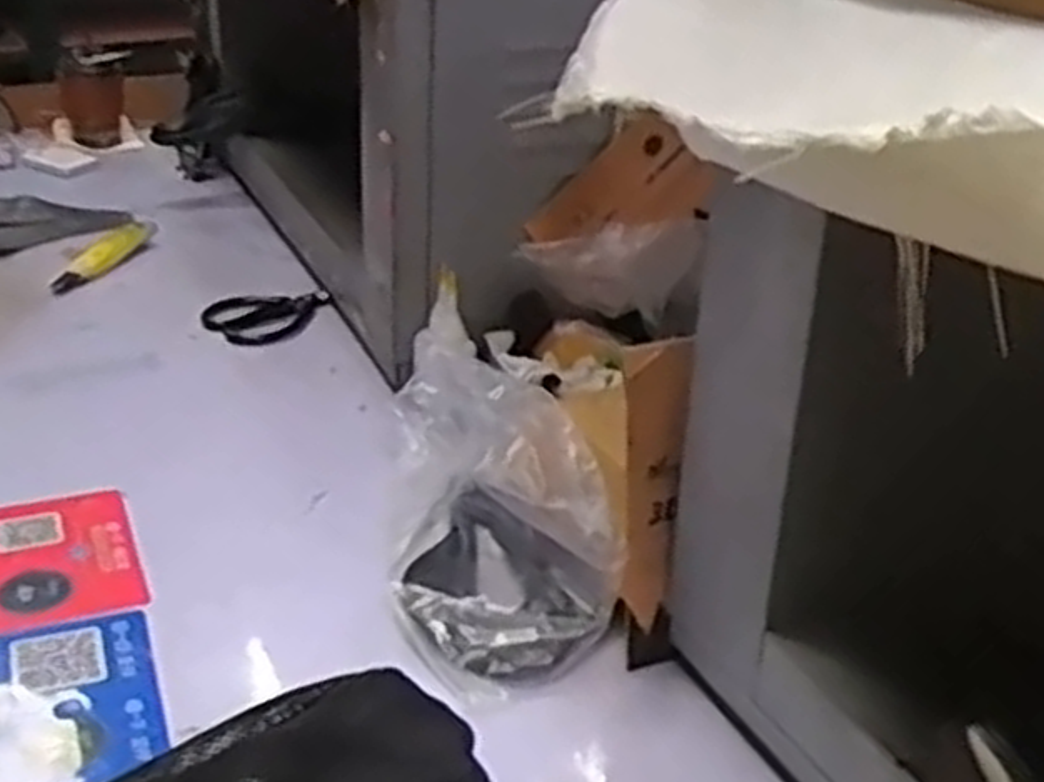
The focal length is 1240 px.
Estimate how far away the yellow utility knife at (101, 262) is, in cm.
133.5
